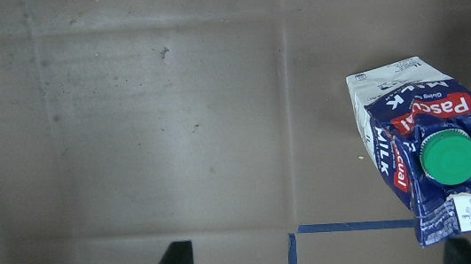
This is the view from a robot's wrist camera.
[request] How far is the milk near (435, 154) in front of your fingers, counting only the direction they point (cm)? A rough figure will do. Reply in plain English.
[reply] Along where the gripper points, the separation between its tips and the milk near (435, 154) is 8 centimetres.
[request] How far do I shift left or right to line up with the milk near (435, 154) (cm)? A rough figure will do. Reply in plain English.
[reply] Relative to the jaws, the side-to-side position of the milk near (435, 154) is 7 centimetres to the right.
